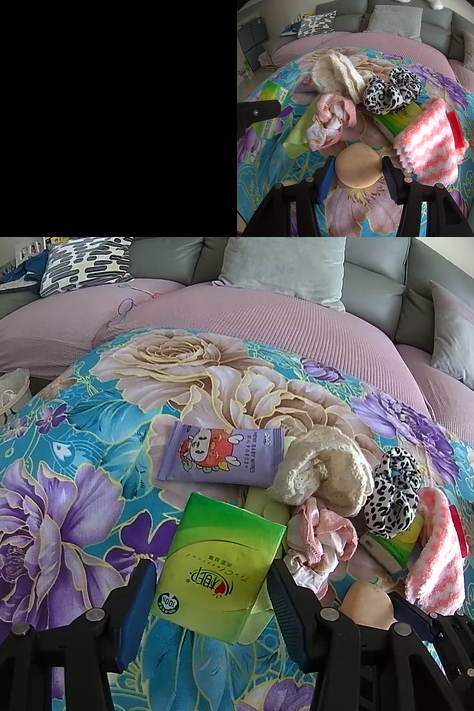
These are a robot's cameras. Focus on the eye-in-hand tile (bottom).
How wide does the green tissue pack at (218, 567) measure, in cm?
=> 4.6
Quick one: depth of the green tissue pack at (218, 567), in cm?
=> 11.4
